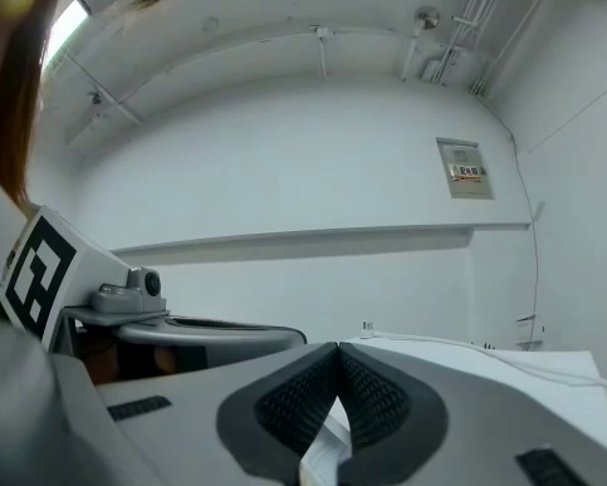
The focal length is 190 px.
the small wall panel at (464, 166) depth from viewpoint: 1126mm
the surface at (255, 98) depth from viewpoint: 1527mm
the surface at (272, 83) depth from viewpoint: 1546mm
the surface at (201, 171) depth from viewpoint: 1440mm
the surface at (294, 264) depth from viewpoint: 1305mm
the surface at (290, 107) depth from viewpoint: 1434mm
